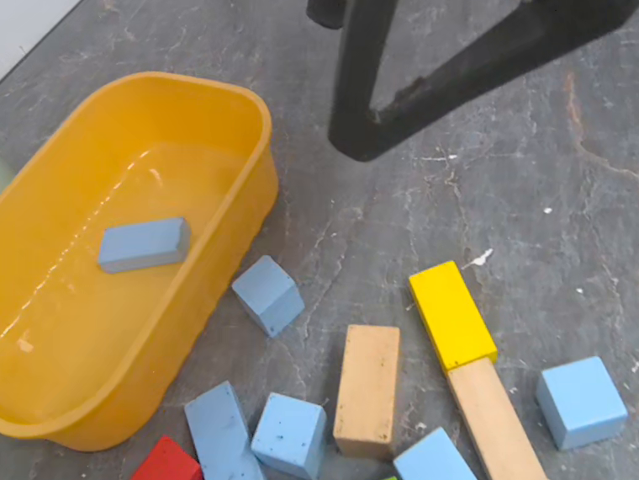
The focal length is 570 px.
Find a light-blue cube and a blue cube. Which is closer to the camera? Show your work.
Light-blue cube: pixel (582, 402), depth ≈ 27.3 cm
Blue cube: pixel (267, 290), depth ≈ 34.2 cm
Depths: 27.3 < 34.2
Answer: light-blue cube
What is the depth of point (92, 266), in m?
0.41
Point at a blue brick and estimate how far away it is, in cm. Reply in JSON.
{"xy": [234, 479], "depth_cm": 29.7}
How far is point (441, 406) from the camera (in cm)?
31.3
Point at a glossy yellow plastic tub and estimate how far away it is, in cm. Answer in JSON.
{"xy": [49, 346], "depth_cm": 37.9}
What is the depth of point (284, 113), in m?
0.48
